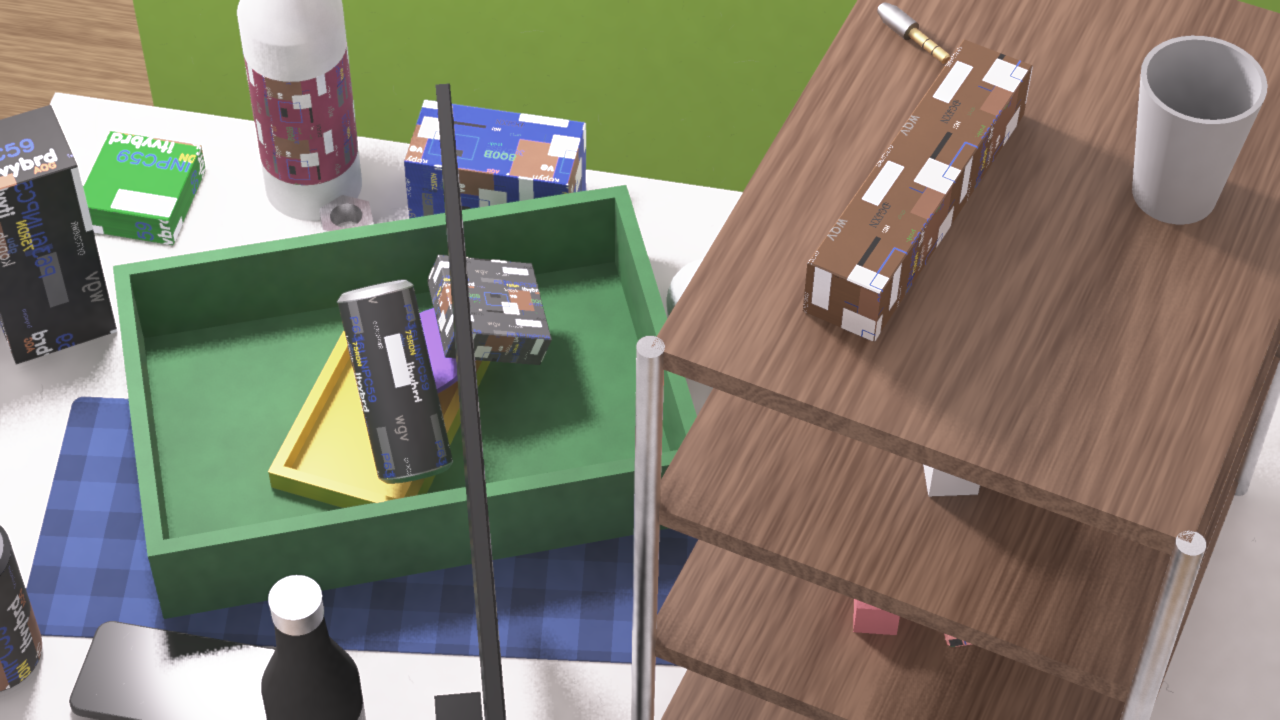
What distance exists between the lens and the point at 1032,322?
1.29 metres

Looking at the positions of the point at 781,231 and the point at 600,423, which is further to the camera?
the point at 600,423

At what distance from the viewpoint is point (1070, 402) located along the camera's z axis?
49.63 inches

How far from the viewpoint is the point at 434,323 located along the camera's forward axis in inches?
70.99

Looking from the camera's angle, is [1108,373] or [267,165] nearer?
[1108,373]

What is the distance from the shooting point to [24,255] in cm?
174.5

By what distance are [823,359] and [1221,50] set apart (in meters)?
0.27

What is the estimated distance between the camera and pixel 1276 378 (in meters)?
1.66

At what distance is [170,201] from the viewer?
188.8 cm

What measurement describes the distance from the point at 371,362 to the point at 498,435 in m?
0.14

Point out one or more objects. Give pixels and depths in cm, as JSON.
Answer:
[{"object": "can", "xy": [395, 382], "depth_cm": 168.1}]

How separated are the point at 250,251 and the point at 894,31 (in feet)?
1.88

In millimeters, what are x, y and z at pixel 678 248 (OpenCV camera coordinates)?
(30, -86, 1903)

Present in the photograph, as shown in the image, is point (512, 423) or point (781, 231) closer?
point (781, 231)

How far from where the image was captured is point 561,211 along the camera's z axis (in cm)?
183.0

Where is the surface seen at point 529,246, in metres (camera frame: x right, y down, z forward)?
(-0.083, -0.085, 1.852)

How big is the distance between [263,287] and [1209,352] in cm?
78.8

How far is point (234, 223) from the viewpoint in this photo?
191.4 cm
